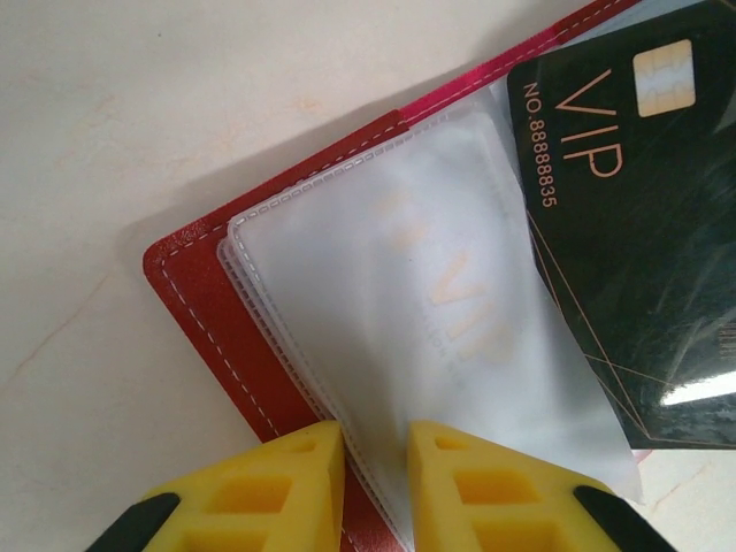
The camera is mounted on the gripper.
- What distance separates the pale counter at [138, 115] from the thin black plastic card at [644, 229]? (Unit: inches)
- That's roughly 3.9in.
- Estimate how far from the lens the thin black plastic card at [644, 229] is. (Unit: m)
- 0.087m from the camera.
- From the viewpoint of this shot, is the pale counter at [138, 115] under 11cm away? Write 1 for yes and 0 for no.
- 1
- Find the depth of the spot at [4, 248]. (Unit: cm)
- Around 8.3cm.
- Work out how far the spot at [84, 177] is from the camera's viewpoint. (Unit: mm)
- Somewhere near 85mm.
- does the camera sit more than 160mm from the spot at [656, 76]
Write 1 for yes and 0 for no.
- 0
